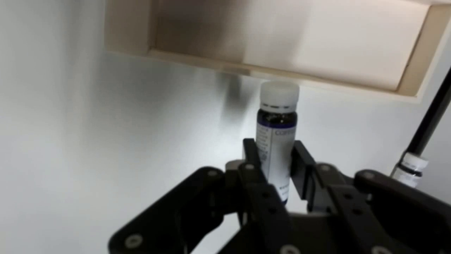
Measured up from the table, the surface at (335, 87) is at twenty-two millimetres.
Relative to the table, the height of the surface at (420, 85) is twenty-five millimetres.
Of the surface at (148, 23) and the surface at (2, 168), the surface at (148, 23) is higher.
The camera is two hundred forty-six millimetres above the table.
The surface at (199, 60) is sixteen millimetres above the table.
